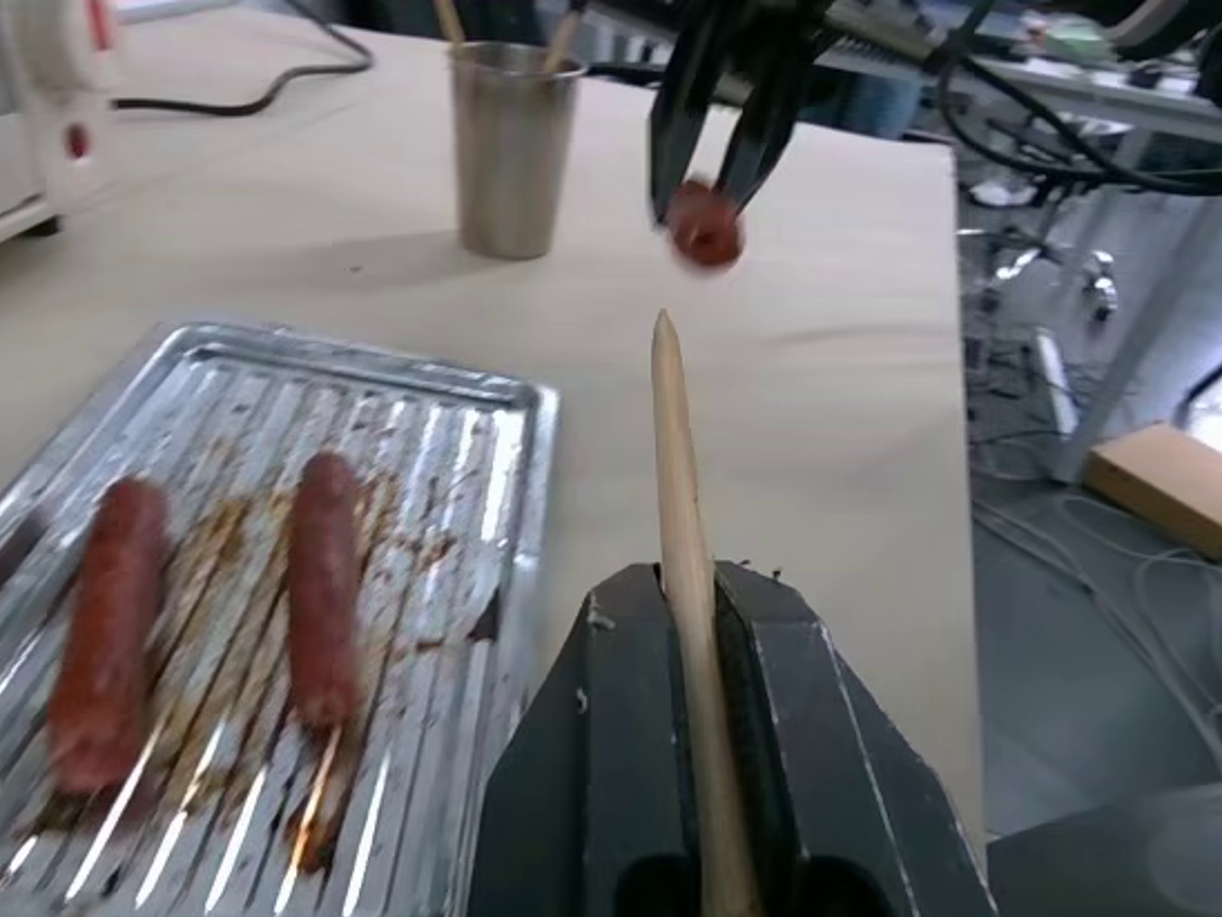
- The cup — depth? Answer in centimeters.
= 39.5
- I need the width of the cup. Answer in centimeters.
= 5.1
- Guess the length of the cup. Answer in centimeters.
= 10.1
